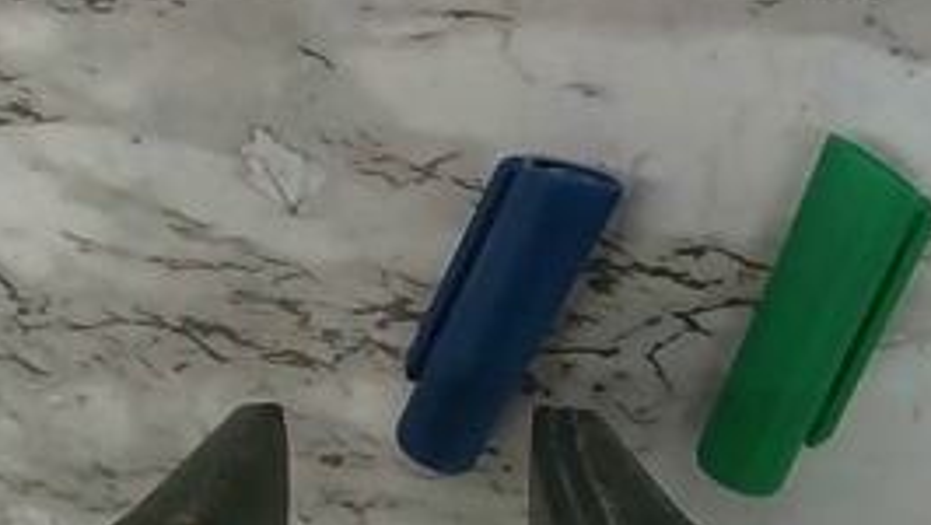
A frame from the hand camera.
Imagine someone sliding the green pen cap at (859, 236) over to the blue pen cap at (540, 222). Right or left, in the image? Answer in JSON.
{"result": "left"}
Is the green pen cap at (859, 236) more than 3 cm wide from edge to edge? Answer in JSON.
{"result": false}
